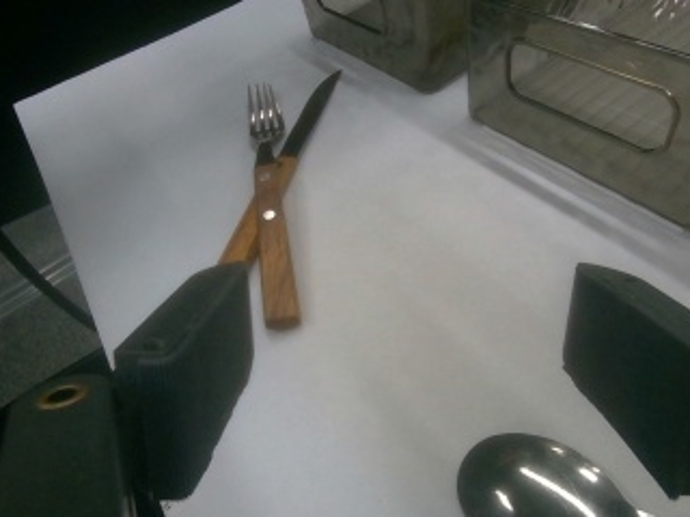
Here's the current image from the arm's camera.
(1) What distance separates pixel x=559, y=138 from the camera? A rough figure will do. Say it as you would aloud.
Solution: twenty-three centimetres
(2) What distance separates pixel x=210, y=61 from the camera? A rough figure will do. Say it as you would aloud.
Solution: forty centimetres
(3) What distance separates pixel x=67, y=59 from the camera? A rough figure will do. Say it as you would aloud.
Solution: one hundred eight centimetres
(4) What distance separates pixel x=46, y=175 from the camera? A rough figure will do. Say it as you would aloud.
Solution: thirty-four centimetres
